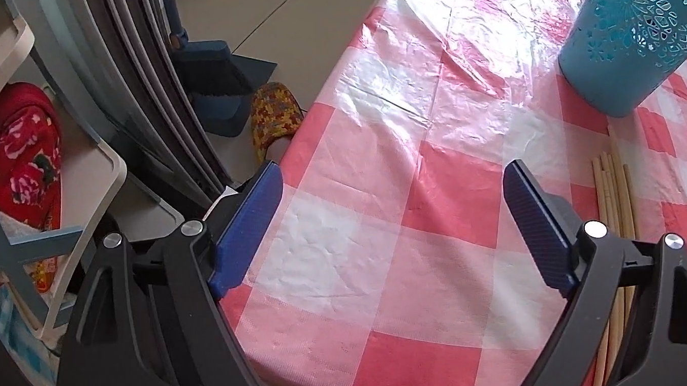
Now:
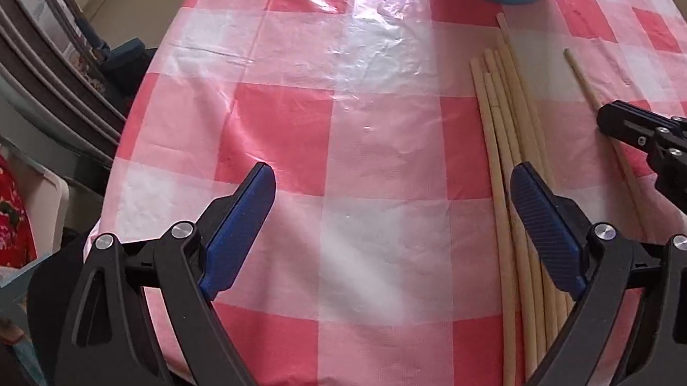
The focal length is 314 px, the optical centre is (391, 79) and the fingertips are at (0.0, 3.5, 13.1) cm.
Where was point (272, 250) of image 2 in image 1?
[451, 289]
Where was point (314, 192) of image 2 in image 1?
[488, 245]
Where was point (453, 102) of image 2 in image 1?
[579, 189]
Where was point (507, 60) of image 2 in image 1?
[617, 163]
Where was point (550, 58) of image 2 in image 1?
[635, 164]
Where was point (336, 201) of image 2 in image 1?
[503, 253]
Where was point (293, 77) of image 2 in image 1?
[470, 147]
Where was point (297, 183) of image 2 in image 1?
[475, 236]
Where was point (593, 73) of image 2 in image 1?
[659, 180]
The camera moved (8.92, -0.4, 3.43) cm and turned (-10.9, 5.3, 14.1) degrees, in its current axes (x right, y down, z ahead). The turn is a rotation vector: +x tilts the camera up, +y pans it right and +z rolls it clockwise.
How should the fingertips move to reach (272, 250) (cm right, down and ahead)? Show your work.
Same point in image 1: (451, 289)
Lens distortion: too large to triangulate
Depth: about 11.2 cm
Right of the camera: about -5.1 cm
Down from the camera: about 7.3 cm
From the fingertips = (right, down, depth) - fingertips = (-5.1, 7.3, 11.2) - (0.0, 3.5, 13.1) = (-5.1, 3.8, -1.9) cm
Between the fingers? no
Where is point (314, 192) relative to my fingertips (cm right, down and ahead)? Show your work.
Same point in image 1: (488, 245)
Lens distortion: too large to triangulate
Depth: about 13.0 cm
Right of the camera: about -3.4 cm
Down from the camera: about 5.0 cm
From the fingertips = (right, down, depth) - fingertips = (-3.4, 5.0, 13.0) - (0.0, 3.5, 13.1) = (-3.4, 1.5, -0.1) cm
Between the fingers? maybe
